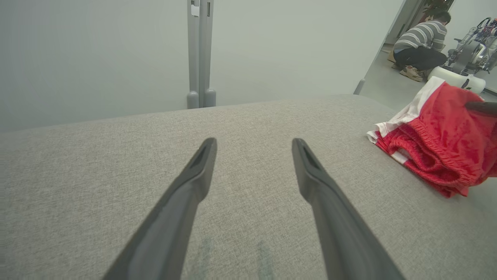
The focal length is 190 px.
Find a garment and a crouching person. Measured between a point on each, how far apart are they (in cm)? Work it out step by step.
Garment: at (438, 144), depth ≈ 25.8 cm
Crouching person: at (421, 43), depth ≈ 200.4 cm
Difference in the image plane ≈ 193.7 cm
Depth difference = 200.4 - 25.8 = 174.6 cm
Distance = √(difference in the image plane² + depth difference²) = √(193.7² + 174.6²) = 260.8 cm
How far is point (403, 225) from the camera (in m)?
0.20
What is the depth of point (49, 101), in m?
0.44
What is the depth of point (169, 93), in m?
0.58
